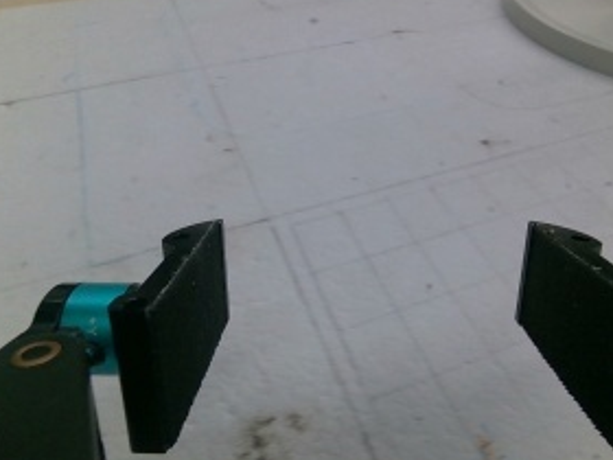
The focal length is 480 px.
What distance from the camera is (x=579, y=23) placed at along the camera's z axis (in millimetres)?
271

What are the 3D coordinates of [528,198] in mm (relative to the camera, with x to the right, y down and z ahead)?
(88, -13, 185)

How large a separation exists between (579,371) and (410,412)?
58 mm

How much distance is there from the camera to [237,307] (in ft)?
0.502

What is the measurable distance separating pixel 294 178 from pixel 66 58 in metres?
0.171

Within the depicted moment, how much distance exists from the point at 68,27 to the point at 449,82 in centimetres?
23.6

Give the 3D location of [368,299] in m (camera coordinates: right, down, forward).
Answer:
(0.020, 0.022, 0.154)

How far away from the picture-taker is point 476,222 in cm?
17.6

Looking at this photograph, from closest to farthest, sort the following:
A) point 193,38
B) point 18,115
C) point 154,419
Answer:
point 154,419
point 18,115
point 193,38

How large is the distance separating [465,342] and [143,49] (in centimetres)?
24.4

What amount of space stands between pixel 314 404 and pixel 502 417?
51 millimetres

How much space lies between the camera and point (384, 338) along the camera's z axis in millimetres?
144

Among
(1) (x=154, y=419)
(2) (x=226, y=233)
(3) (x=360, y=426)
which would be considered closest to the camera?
(1) (x=154, y=419)

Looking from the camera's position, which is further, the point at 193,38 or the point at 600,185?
the point at 193,38

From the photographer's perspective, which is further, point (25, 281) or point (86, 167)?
point (86, 167)

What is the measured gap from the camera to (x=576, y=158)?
202 millimetres

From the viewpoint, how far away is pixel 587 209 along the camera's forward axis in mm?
179

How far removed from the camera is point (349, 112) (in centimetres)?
23.0

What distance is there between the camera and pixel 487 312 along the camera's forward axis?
0.487 feet

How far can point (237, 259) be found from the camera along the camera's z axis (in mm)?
167

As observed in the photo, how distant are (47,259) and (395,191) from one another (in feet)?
0.427

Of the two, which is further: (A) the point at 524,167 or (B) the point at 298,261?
(A) the point at 524,167

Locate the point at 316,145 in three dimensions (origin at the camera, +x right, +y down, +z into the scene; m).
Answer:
(0.005, -0.037, 0.212)
